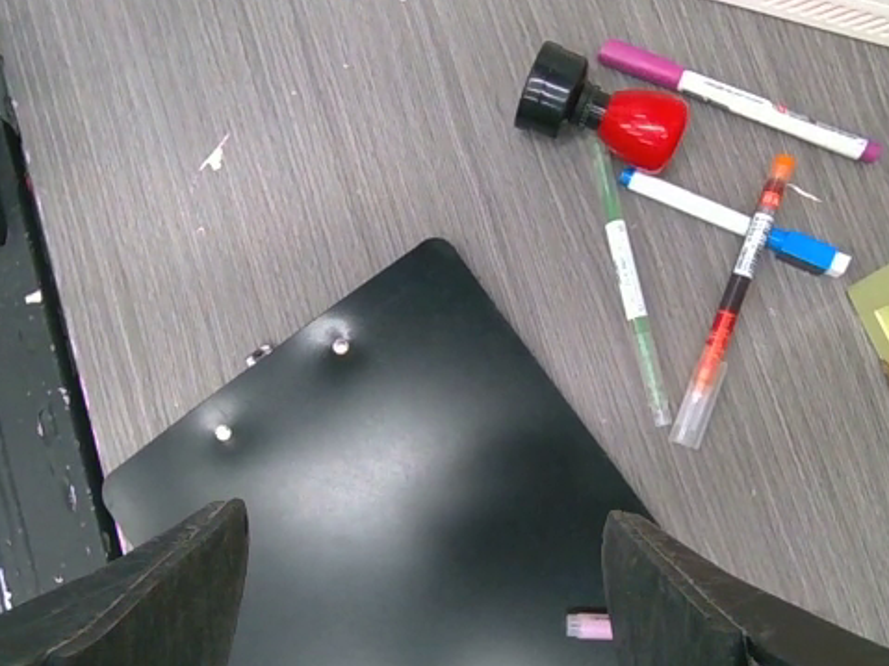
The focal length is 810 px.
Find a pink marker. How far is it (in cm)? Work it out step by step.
Position in the image: (630, 60)
Opposite edges: (600, 48), (879, 153)
Size in the image = sqrt((879 - 600)^2 + (153 - 48)^2) = 298 px
True size ≈ 14.3 cm
Distance from the camera = focal length * true size / size in the image = 810 * 14.3 / 298 = 38.9 cm
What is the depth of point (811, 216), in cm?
38.7
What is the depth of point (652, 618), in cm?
11.6
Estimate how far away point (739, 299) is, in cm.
37.6
